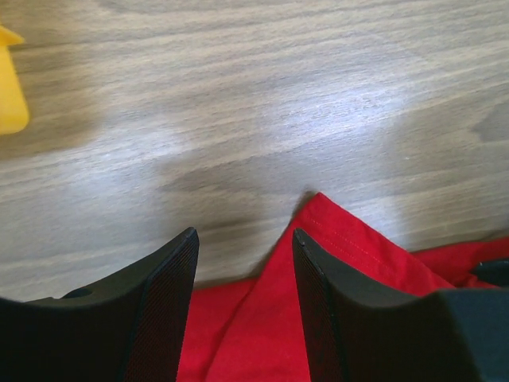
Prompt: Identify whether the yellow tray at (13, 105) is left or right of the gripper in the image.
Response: left

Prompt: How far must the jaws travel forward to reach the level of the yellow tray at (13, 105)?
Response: roughly 3.6cm

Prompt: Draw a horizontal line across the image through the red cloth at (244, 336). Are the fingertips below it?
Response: no

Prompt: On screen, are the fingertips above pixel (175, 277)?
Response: yes

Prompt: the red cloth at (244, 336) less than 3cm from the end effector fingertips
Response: no

